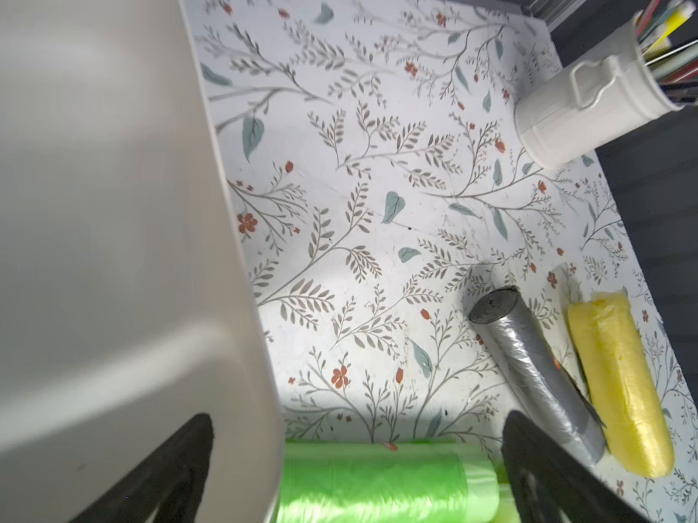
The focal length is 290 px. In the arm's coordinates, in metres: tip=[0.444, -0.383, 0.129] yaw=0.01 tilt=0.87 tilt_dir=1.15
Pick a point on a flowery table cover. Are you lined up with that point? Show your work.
Flowery table cover: pixel (397, 205)
Spot straight below the gripper: (286, 395)
Gap right in the image ≈ 0.084 m
Gap up in the image ≈ 0.135 m
Image right, in the arm's axes = (cos(yaw), sin(yaw)) = (cos(0.01), sin(0.01)) = (1.000, 0.010)
Image up, in the arm's axes = (-sin(yaw), cos(yaw)) = (-0.010, 1.000)
Move = gap right × image right + gap up × image up = 0.084 × (1.000, 0.010) + 0.135 × (-0.010, 1.000) = (0.083, 0.136) m
Target = tip + move = (0.444, -0.383) + (0.083, 0.136) = (0.527, -0.247) m
Length of the move = √(0.083² + 0.136²) = 0.159 m
Lined up (within 0.02 m)? 0.159 ≥ 0.02, so no
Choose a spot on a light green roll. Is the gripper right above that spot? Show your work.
Light green roll: pixel (345, 482)
Spot straight below the gripper: (286, 395)
Gap right in the image ≈ 0.025 m
Gap up in the image ≈ -0.036 m
Image right, in the arm's axes = (cos(yaw), sin(yaw)) = (cos(0.01), sin(0.01)) = (1.000, 0.010)
Image up, in the arm's axes = (-sin(yaw), cos(yaw)) = (-0.010, 1.000)
Move = gap right × image right + gap up × image up = 0.025 × (1.000, 0.010) + (-0.036) × (-0.010, 1.000) = (0.025, -0.036) m
Target = tip + move = (0.444, -0.383) + (0.025, -0.036) = (0.469, -0.419) m
Length of the move = √(0.025² + (-0.036)²) = 0.044 m
Lined up (within 0.02 m)? 0.044 ≥ 0.02, so no
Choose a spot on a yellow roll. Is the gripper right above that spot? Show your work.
Yellow roll: pixel (601, 324)
Spot straight below the gripper: (286, 395)
Gap right in the image ≈ 0.292 m
Gap up in the image ≈ 0.048 m
Image right, in the arm's axes = (cos(yaw), sin(yaw)) = (cos(0.01), sin(0.01)) = (1.000, 0.010)
Image up, in the arm's axes = (-sin(yaw), cos(yaw)) = (-0.010, 1.000)
Move = gap right × image right + gap up × image up = 0.292 × (1.000, 0.010) + 0.048 × (-0.010, 1.000) = (0.292, 0.051) m
Target = tip + move = (0.444, -0.383) + (0.292, 0.051) = (0.736, -0.332) m
Length of the move = √(0.292² + 0.051²) = 0.296 m
Lined up (within 0.02 m)? 0.296 ≥ 0.02, so no
